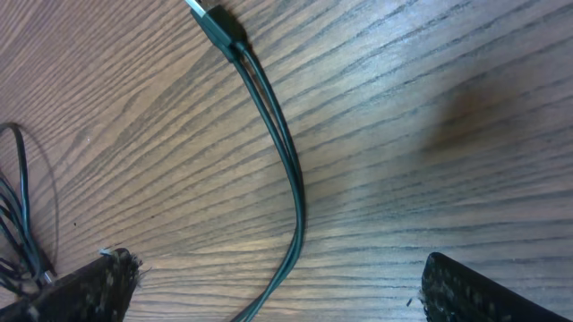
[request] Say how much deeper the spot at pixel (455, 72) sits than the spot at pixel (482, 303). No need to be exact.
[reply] 2 inches
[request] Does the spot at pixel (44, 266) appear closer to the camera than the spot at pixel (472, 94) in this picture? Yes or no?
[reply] No
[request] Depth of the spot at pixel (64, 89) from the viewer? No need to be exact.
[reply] 9 inches
